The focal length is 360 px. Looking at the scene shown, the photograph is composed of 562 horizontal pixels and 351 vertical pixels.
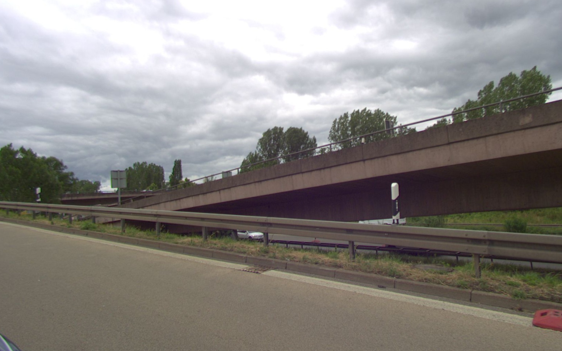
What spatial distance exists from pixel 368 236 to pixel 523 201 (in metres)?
26.3

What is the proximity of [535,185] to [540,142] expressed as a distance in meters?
4.24

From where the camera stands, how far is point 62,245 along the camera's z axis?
33.0ft

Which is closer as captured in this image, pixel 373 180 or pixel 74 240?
pixel 74 240

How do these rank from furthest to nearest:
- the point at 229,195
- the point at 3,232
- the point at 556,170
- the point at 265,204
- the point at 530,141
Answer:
the point at 265,204 → the point at 229,195 → the point at 3,232 → the point at 556,170 → the point at 530,141

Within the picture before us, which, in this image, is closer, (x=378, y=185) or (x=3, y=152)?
(x=378, y=185)

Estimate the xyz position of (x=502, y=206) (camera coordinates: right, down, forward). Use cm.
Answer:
(836, 113, 1319)

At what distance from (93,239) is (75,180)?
4192cm

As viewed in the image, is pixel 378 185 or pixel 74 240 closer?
pixel 74 240

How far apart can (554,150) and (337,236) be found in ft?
108

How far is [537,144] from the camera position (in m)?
9.15

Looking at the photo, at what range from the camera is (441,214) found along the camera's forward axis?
14714 millimetres

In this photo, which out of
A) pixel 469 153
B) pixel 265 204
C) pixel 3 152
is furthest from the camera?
pixel 3 152

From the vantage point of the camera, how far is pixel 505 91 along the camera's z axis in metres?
60.2

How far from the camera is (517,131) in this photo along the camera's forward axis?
944 cm

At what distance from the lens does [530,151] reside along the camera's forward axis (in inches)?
365

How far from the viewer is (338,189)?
1554 cm

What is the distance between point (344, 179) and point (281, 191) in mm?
3376

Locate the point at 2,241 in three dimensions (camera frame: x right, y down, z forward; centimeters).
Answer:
(-821, 189, 1113)

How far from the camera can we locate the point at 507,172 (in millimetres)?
12739

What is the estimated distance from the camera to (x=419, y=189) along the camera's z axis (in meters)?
15.4

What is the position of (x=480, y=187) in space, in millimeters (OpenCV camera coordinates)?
(7766, 467, 13676)

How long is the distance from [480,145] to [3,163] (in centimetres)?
4055
